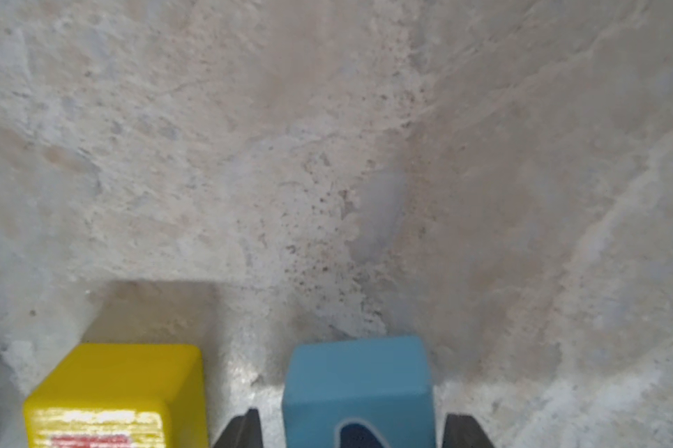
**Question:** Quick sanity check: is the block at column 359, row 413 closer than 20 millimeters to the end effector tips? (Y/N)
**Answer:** Y.

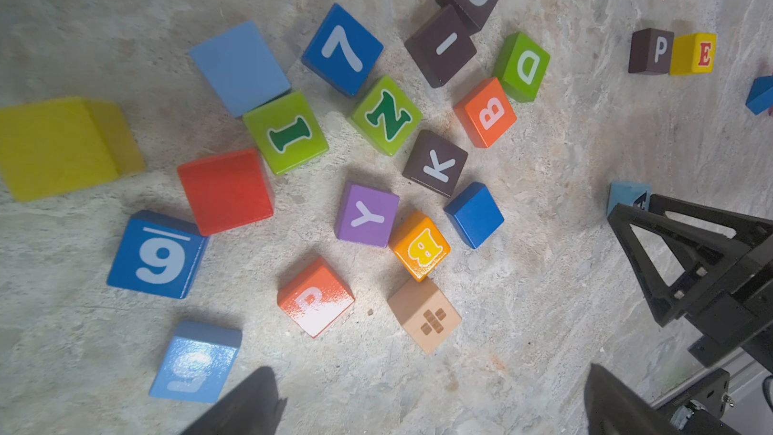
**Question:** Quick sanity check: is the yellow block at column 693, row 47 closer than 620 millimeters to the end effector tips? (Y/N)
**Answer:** Y.

